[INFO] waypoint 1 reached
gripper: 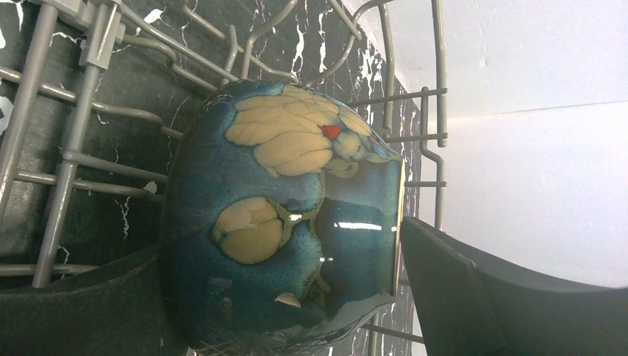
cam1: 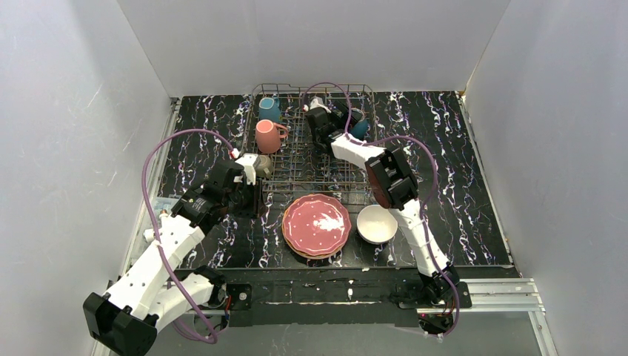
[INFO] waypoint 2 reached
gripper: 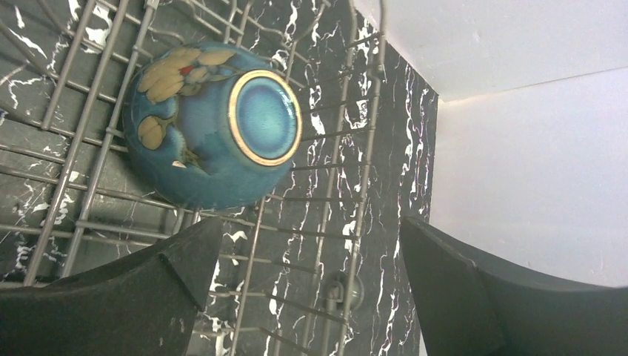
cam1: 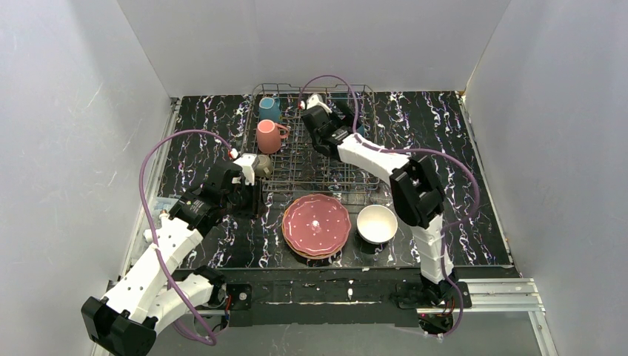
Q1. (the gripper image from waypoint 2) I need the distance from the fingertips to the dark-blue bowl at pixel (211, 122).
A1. approx. 83 mm

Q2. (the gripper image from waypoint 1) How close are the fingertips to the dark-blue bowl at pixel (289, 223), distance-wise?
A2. approx. 62 mm

